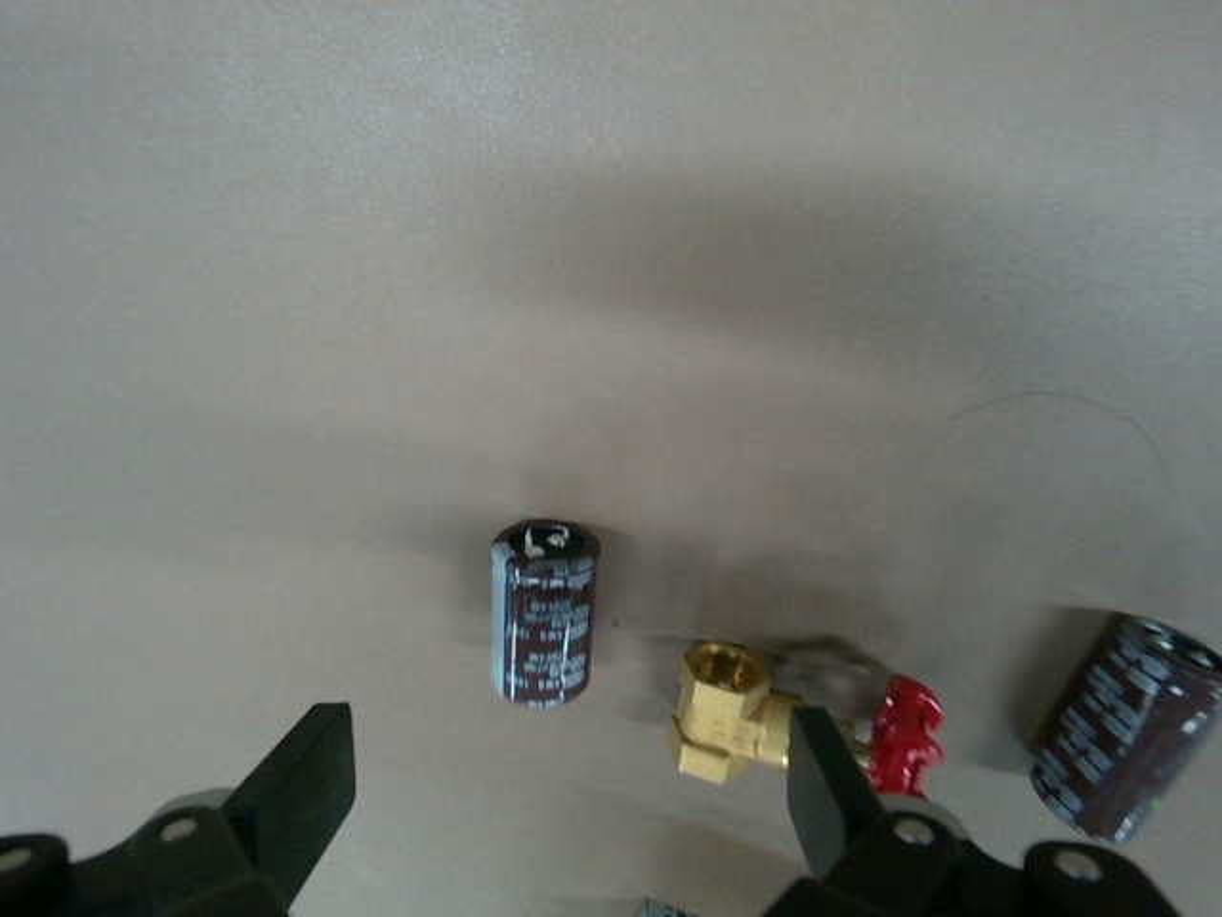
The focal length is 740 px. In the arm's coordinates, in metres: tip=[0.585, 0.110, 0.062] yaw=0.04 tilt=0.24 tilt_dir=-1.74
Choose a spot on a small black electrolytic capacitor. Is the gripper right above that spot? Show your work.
Small black electrolytic capacitor: at (547, 614)
Where the gripper would land: (588, 636)
Offset right in the picture ≈ -0.011 m
Offset up in the picture ≈ 0.010 m
Picture right, in the arm's axes = (cos(yaw), sin(yaw)) = (cos(0.04), sin(0.04)) = (0.999, 0.040)
Picture up, in the arm's axes = (-sin(yaw), cos(yaw)) = (-0.040, 0.999)
Move = offset right × picture right + offset up × picture up = -0.011 × (0.999, 0.040) + 0.010 × (-0.040, 0.999) = (-0.011, 0.010) m
Target = tip + move = (0.585, 0.110) + (-0.011, 0.010) = (0.574, 0.120) m
Length of the move = √((-0.011)² + 0.010²) = 0.015 m
Lined up (within 0.02 m)? 0.015 < 0.02, so yes
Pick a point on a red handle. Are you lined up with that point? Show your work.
Red handle: at (905, 734)
Where the gripper would land: (588, 636)
Offset right in the picture ≈ 0.085 m
Offset up in the picture ≈ -0.021 m
Picture right, in the arm's axes = (cos(yaw), sin(yaw)) = (cos(0.04), sin(0.04)) = (0.999, 0.040)
Picture up, in the arm's axes = (-sin(yaw), cos(yaw)) = (-0.040, 0.999)
Move = offset right × picture right + offset up × picture up = 0.085 × (0.999, 0.040) + (-0.021) × (-0.040, 0.999) = (0.086, -0.018) m
Target = tip + move = (0.585, 0.110) + (0.086, -0.018) = (0.671, 0.092) m
Length of the move = √(0.086² + (-0.018)²) = 0.088 m
Lined up (within 0.02 m)? 0.088 ≥ 0.02, so no
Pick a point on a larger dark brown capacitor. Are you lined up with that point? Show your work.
Larger dark brown capacitor: at (1127, 726)
Where the gripper would land: (588, 636)
Offset right in the picture ≈ 0.153 m
Offset up in the picture ≈ -0.028 m
Picture right, in the arm's axes = (cos(yaw), sin(yaw)) = (cos(0.04), sin(0.04)) = (0.999, 0.040)
Picture up, in the arm's axes = (-sin(yaw), cos(yaw)) = (-0.040, 0.999)
Move = offset right × picture right + offset up × picture up = 0.153 × (0.999, 0.040) + (-0.028) × (-0.040, 0.999) = (0.154, -0.022) m
Target = tip + move = (0.585, 0.110) + (0.154, -0.022) = (0.739, 0.088) m
Length of the move = √(0.154² + (-0.022)²) = 0.156 m
Lined up (within 0.02 m)? 0.156 ≥ 0.02, so no
